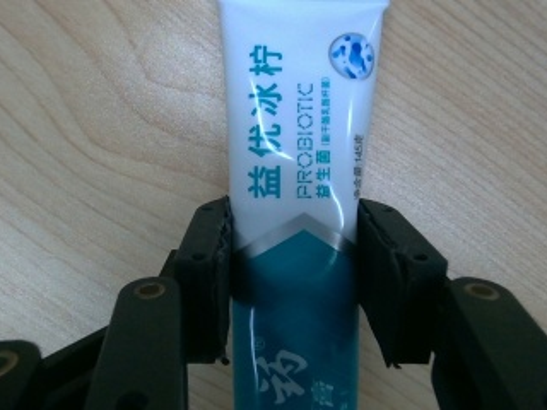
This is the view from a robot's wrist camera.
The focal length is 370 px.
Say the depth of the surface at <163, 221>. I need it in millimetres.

109 mm.

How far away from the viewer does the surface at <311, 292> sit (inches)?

3.1 in.

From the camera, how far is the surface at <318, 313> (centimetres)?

7.9 cm.

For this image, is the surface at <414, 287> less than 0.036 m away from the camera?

No.

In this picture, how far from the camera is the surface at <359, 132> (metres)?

0.084 m.

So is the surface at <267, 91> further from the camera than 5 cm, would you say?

Yes.

